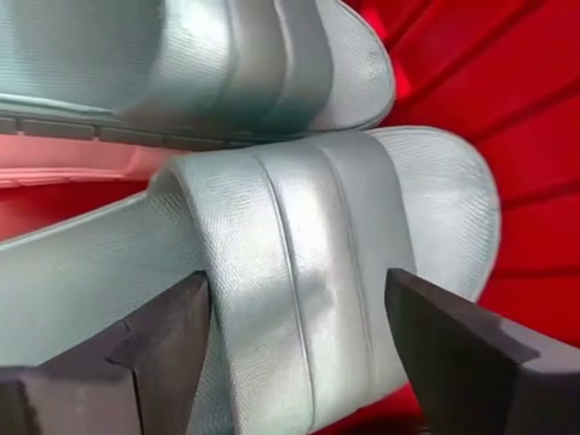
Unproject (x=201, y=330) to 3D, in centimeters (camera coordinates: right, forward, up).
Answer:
(-2.1, 9.0, -2.6)

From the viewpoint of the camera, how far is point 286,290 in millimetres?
114

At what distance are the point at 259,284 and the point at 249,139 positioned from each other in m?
0.086

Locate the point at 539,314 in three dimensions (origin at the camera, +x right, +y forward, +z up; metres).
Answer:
(0.110, 0.179, -0.043)

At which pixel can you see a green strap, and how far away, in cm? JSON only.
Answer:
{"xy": [319, 242], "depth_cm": 11.8}

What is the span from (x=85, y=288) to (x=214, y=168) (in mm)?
73

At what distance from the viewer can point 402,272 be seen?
0.103 meters

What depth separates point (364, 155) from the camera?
0.432 feet

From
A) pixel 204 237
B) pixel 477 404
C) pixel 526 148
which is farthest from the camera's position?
pixel 526 148

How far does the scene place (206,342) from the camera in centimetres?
9.4

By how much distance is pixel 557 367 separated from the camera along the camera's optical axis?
6.0cm

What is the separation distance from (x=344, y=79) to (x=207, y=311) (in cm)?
12.4

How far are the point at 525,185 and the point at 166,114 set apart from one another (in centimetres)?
14.5

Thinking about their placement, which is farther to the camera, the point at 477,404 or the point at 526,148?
the point at 526,148

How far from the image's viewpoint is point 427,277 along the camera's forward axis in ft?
0.451

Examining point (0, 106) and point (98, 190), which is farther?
point (98, 190)

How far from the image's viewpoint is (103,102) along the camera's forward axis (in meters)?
0.133

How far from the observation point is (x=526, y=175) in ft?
0.533
